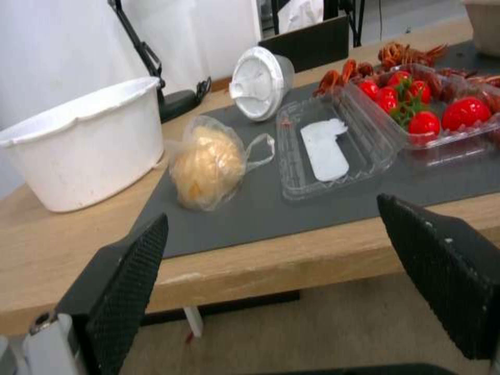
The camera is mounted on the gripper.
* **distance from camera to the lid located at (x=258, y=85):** 40.8 centimetres
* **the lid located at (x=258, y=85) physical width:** 8.8 centimetres
